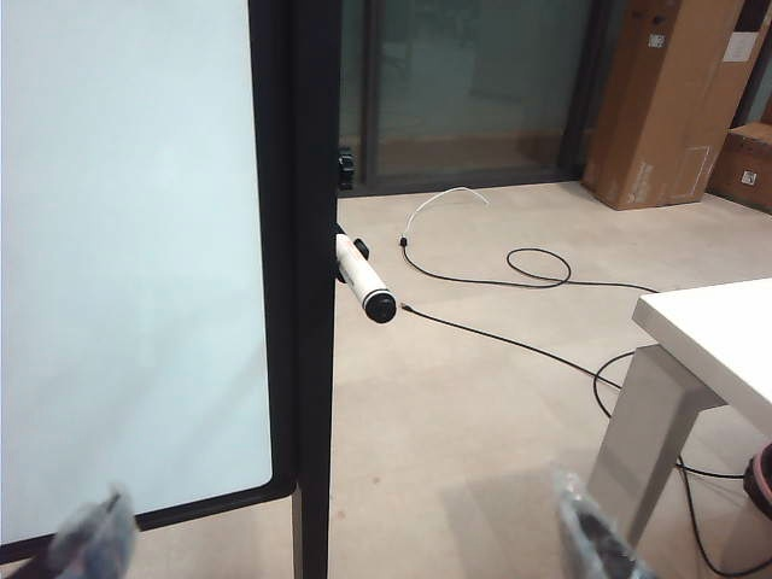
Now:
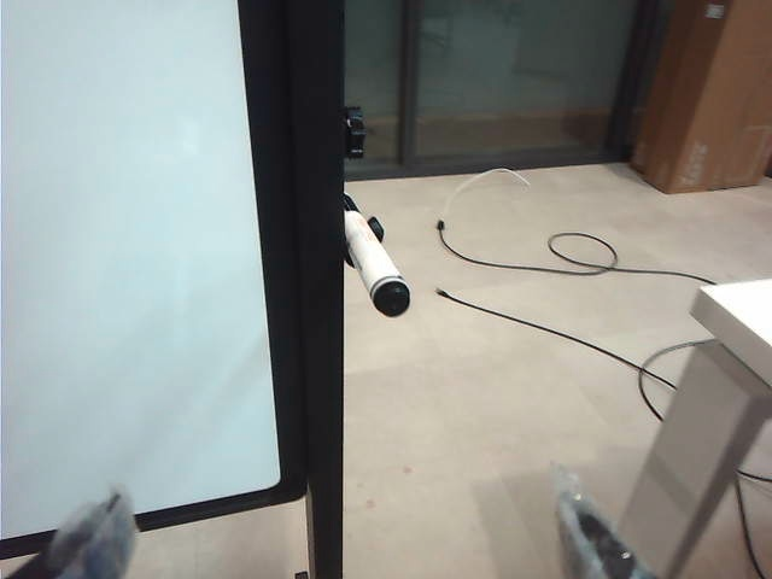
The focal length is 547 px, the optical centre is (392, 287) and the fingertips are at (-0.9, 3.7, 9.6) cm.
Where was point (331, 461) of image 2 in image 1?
[319, 459]
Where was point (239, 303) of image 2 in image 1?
[240, 317]
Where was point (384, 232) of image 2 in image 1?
[369, 251]
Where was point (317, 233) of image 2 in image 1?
[313, 254]
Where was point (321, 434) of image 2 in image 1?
[311, 434]
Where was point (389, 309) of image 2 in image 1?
[379, 317]
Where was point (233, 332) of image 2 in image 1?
[232, 344]
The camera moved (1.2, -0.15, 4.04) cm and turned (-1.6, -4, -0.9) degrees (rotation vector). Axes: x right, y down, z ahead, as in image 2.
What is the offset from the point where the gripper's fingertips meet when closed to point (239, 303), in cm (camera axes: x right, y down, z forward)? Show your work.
In image 1: (240, 317)
Lens distortion: small
Corrected for the turn = (240, 317) rotated by (1.6, 4, 0.9) degrees = (280, 299)
Parallax in x = 280 - 239 = 41 px
Pixels from centre = 280 - 392 = -112 px
Depth = (focal length × move right - pixels from centre × move ahead) / parallax = (547 × 1.2 - (-112) × 4.04) / 41 = (656.4 - (-452.48)) / 41 = 1108.88 / 41 = 27.0 cm
Right of the camera = (x - centre x) × depth / focal length = (239 - 392) × 27.0 / 547 = -7.6 cm
Down from the camera = (y - centre y) × depth / focal length = (303 - 287) × 27.0 / 547 = 0.8 cm
Offset = (right, down, depth) - fingertips = (-7.6, 0.8, 27.0) - (-0.9, 3.7, 9.6) = (-6.7, -2.9, 17.4) cm
Between the fingers? no
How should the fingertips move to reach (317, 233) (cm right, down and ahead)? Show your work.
In image 1: (313, 254)
Lens distortion: small
Corrected for the turn = (313, 254) rotated by (1.6, 4, 0.9) degrees = (352, 238)
Parallax in x = 352 - 317 = 35 px
Pixels from centre = 352 - 392 = -40 px
Depth = (focal length × move right - pixels from centre × move ahead) / parallax = (547 × 1.2 - (-40) × 4.04) / 35 = (656.4 - (-161.6)) / 35 = 818 / 35 = 23.4 cm
Right of the camera = (x - centre x) × depth / focal length = (317 - 392) × 23.4 / 547 = -3.2 cm
Down from the camera = (y - centre y) × depth / focal length = (233 - 287) × 23.4 / 547 = -2.3 cm
Offset = (right, down, depth) - fingertips = (-3.2, -2.3, 23.4) - (-0.9, 3.7, 9.6) = (-2.3, -6.0, 13.8) cm
Between the fingers? no
